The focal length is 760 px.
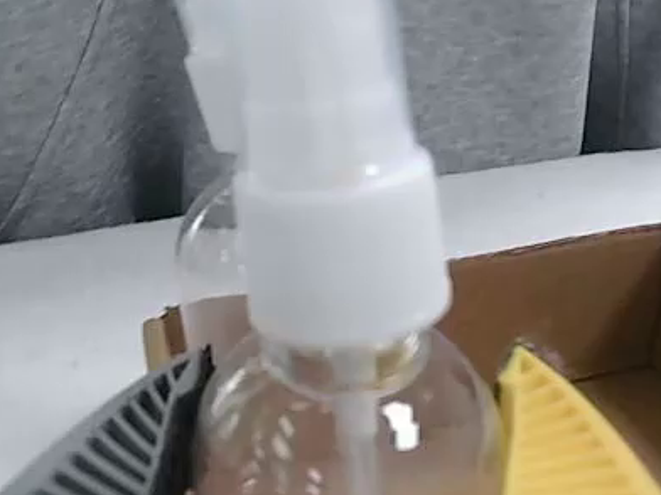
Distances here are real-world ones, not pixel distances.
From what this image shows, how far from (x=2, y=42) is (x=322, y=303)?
353 mm

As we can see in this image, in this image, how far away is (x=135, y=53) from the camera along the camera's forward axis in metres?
0.395

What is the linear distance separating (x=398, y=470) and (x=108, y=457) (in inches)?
1.45

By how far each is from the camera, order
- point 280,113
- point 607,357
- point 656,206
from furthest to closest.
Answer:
point 656,206, point 607,357, point 280,113

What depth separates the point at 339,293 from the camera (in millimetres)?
89

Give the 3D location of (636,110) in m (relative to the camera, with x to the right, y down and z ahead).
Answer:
(0.191, -0.086, 0.487)

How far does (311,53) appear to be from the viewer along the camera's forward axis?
83 mm

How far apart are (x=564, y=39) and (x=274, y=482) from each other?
1.269ft

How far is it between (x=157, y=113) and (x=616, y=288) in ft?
0.851

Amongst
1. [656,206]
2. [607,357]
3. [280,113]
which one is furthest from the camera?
[656,206]

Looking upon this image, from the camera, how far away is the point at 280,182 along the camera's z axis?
8.8 centimetres

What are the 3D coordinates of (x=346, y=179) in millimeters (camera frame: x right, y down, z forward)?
(2, -8, 86)

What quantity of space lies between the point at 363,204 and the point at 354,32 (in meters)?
0.019

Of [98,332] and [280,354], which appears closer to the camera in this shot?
[280,354]

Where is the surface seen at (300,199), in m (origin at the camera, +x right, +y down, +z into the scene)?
(-0.003, -0.006, 0.087)

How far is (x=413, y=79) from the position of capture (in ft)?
1.398

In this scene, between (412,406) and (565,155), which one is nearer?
(412,406)

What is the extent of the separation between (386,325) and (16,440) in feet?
0.755

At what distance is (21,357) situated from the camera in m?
0.317

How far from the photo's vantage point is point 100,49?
38.9cm

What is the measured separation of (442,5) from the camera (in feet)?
1.321

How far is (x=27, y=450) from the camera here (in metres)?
0.273
